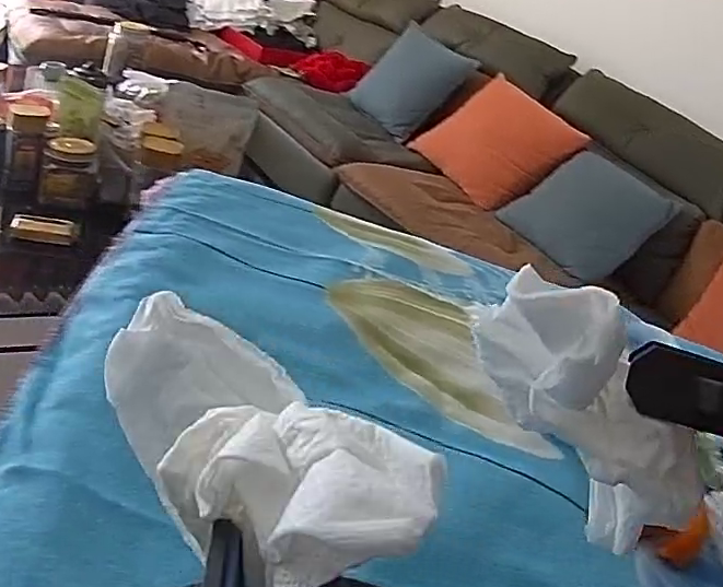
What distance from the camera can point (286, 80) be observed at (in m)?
2.383

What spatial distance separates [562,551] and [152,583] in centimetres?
17.5

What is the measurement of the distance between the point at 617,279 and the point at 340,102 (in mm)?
1154

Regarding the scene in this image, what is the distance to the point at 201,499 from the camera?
110mm

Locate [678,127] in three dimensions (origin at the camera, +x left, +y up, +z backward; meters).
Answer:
(-0.946, 0.505, -1.805)

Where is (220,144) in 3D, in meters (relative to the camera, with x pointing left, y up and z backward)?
(0.240, 0.263, -1.143)

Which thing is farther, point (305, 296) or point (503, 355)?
point (305, 296)

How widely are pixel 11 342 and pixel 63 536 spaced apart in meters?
0.658

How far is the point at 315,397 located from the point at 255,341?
42 mm

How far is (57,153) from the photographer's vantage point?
37.98 inches

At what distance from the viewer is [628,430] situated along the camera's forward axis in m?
0.175

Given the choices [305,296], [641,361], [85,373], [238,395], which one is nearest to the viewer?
[238,395]

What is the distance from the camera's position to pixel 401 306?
1.311ft

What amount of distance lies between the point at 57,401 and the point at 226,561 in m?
0.160

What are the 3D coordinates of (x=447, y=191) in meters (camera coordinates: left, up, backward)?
(-0.248, 0.290, -1.900)

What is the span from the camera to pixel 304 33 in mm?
2829

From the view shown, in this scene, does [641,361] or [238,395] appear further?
[641,361]

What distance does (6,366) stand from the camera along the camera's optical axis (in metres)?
0.740

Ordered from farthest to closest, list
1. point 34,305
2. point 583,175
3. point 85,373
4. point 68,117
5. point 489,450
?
point 583,175 > point 68,117 > point 34,305 > point 489,450 > point 85,373

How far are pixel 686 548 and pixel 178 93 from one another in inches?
41.49

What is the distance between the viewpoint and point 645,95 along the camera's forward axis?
6.673ft

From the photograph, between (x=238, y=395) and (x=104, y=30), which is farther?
(x=104, y=30)

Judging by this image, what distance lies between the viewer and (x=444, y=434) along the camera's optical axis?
310 millimetres
